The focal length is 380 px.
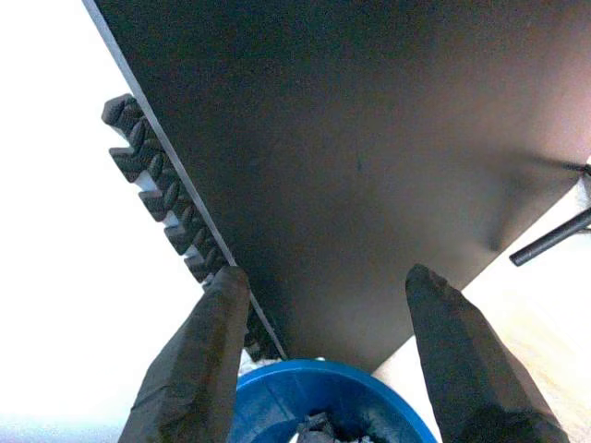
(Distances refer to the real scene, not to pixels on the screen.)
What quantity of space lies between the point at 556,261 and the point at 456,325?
846 mm

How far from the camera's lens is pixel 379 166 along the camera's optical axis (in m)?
0.370

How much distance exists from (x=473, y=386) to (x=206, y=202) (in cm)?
23.1

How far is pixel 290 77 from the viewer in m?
0.258

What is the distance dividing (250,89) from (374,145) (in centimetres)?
14.6

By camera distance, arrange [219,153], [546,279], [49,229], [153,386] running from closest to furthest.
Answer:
[153,386]
[219,153]
[49,229]
[546,279]

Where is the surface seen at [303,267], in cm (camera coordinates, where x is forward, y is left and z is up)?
(38.3, -0.7, -4.8)

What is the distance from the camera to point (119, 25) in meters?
0.188

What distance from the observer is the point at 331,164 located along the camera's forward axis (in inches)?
12.92

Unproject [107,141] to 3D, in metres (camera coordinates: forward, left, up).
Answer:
(0.340, 0.170, 0.071)

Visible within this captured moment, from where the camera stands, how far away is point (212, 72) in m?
0.225

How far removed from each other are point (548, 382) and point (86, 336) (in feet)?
2.297

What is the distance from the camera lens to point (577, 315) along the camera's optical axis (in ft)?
2.238

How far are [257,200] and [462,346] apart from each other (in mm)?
237

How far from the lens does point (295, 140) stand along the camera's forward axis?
0.289 metres

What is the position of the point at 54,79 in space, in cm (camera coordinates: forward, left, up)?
(29.4, 18.9, 11.0)

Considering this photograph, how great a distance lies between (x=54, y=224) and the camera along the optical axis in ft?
1.152

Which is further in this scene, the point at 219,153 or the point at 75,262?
the point at 75,262

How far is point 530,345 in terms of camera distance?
0.665 metres

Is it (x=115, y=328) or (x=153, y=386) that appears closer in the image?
(x=153, y=386)

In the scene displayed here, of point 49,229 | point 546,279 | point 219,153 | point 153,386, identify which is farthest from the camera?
point 546,279

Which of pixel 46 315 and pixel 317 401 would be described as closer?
pixel 46 315
